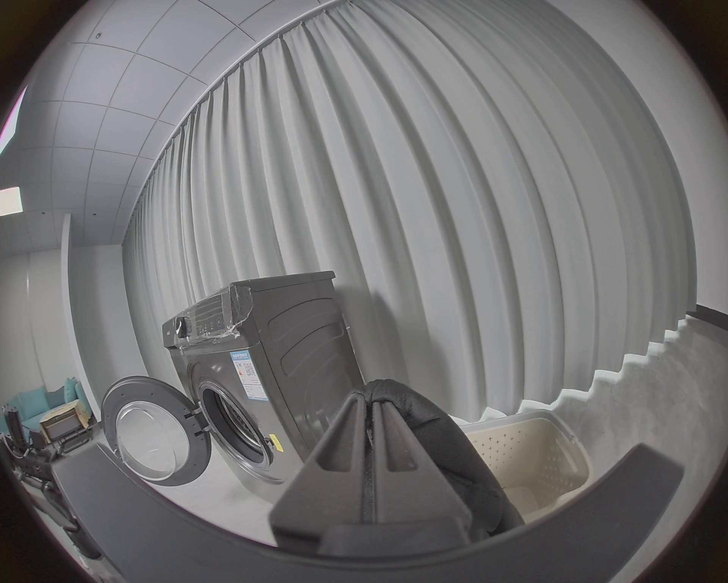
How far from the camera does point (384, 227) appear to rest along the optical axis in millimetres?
780

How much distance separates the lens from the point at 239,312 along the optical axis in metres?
0.33

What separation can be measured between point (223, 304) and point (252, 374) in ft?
0.49

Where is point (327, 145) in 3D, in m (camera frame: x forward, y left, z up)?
(0.829, 0.190, 0.712)

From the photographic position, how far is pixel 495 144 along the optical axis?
1.879ft

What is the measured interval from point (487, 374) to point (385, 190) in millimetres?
913

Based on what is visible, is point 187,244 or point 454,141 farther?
point 187,244

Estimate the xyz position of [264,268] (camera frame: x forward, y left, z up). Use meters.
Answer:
(0.969, 0.531, 0.116)

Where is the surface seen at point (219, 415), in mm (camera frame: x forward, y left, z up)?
(543, 539, -462)

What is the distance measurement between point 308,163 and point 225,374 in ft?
2.98

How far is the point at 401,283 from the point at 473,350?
1.335 feet

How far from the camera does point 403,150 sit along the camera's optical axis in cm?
68.6

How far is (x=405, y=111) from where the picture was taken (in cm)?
66.6

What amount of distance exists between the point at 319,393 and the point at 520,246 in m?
0.85

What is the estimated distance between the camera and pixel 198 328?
386 millimetres

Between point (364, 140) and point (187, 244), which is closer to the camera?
point (364, 140)

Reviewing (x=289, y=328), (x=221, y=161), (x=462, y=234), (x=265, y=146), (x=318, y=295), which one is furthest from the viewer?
(x=221, y=161)

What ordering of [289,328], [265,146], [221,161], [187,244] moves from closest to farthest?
[289,328] < [265,146] < [221,161] < [187,244]

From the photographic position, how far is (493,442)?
0.38m

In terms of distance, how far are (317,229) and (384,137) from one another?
505 mm

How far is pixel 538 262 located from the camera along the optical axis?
0.60 meters

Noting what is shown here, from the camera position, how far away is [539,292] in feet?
2.02

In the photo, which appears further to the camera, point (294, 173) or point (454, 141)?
point (294, 173)
